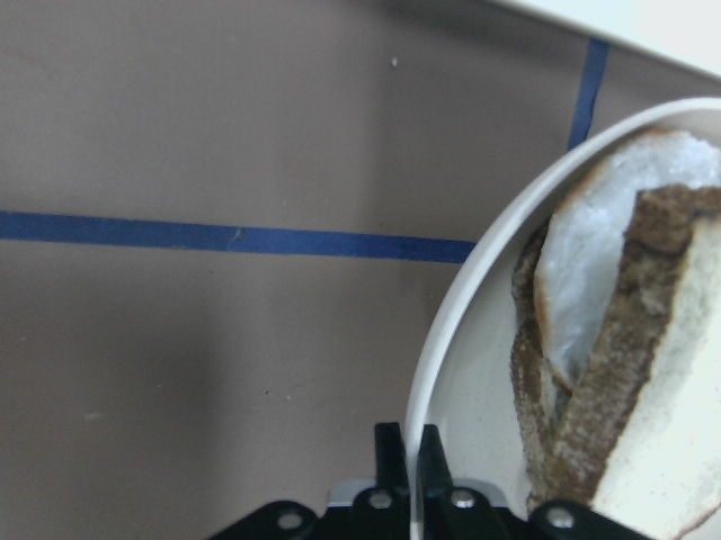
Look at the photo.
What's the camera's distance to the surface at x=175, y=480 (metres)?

0.219 m

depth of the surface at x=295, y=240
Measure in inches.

8.0 in

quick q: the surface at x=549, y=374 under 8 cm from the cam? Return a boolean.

false

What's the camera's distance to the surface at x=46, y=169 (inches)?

7.0 in

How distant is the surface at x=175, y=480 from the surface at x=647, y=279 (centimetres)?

19.4 cm

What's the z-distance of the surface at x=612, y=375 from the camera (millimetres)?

145 mm

